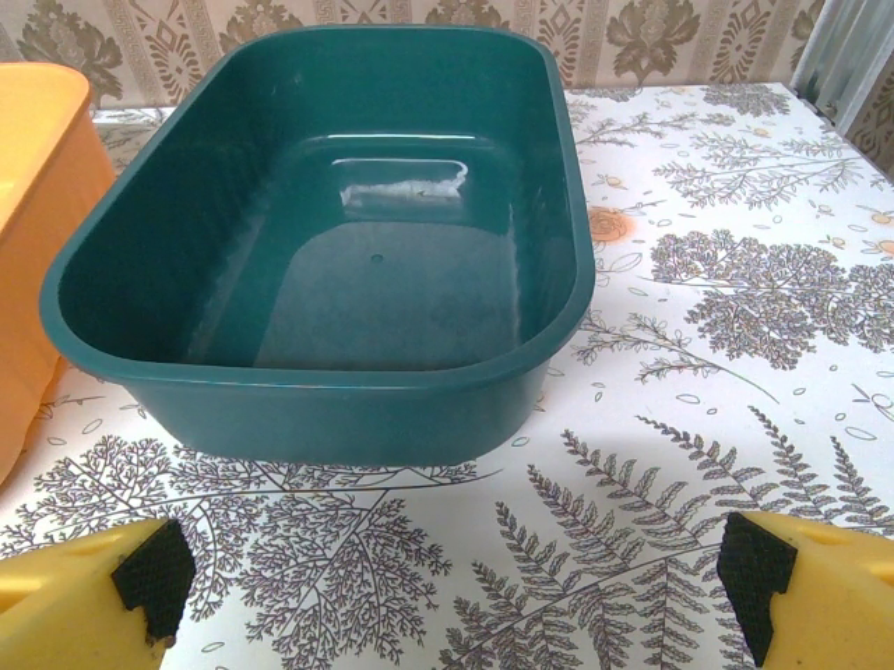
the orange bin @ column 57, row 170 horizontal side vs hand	Left
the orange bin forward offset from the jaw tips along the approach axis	153 mm
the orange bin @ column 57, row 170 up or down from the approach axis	Up
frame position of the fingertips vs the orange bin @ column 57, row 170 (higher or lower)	Lower
